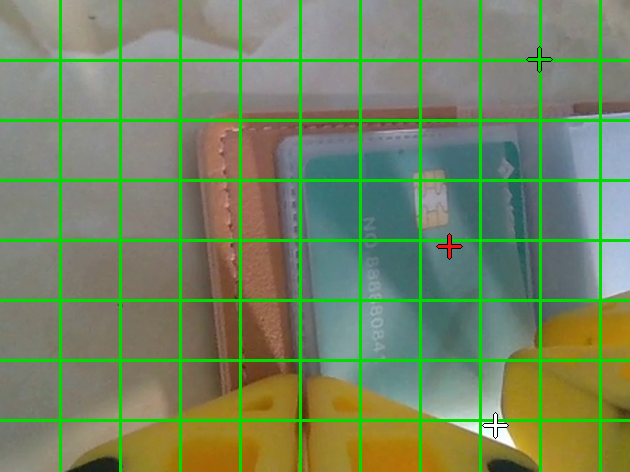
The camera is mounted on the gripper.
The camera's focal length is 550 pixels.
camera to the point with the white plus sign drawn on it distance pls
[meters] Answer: Looks like 0.118 m.
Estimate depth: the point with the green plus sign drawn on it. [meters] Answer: I'd say 0.139 m.
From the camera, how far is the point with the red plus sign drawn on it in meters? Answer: That's 0.110 m.
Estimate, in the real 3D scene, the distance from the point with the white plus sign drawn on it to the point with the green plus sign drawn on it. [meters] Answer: Close to 0.090 m.
